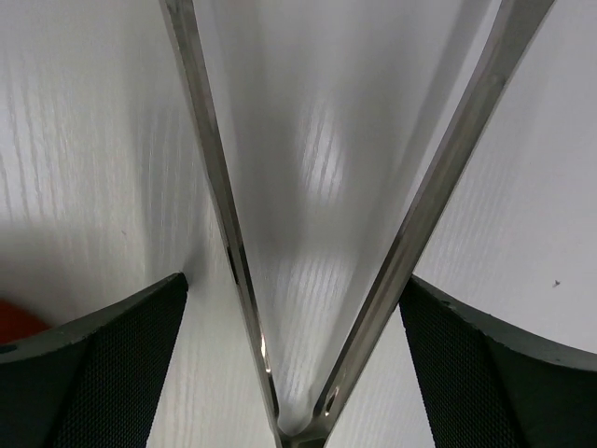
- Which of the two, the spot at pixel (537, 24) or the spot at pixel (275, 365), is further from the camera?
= spot at pixel (275, 365)
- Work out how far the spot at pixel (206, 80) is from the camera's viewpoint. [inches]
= 4.7
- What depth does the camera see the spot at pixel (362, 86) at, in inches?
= 5.0
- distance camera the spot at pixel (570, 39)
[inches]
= 5.0
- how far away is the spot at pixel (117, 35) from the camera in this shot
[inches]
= 4.4
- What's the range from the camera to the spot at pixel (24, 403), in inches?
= 2.4
